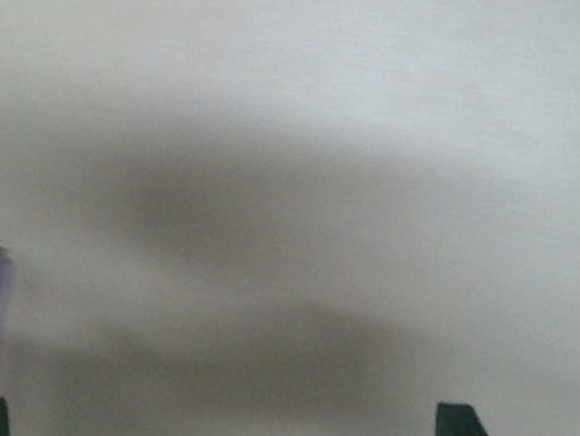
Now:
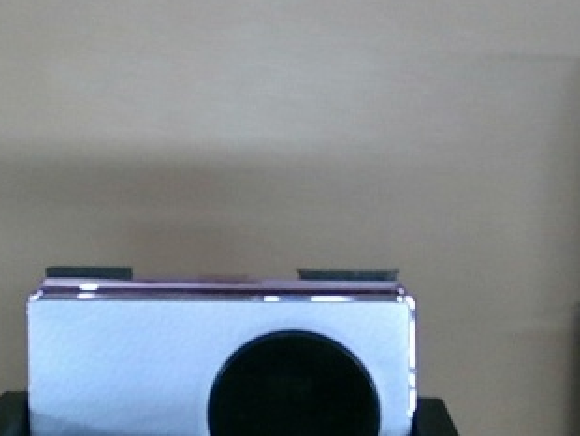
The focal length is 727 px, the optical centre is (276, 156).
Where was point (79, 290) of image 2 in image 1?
moved
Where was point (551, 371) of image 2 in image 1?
out of view
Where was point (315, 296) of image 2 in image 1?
moved
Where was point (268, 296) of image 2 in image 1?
moved
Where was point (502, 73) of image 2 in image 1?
out of view
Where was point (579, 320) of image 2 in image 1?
out of view
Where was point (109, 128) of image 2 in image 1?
out of view
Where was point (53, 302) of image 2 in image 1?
moved
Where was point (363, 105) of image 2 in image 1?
out of view
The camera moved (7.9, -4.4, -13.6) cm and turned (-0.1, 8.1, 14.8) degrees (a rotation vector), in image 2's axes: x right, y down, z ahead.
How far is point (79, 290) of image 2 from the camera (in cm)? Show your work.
Match in image 1: it moved, so can't triangulate
Depth by eye ~ 14.3 cm
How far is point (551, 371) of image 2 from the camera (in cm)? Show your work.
Match in image 1: out of view, so can't triangulate
Depth by eye ~ 39.0 cm
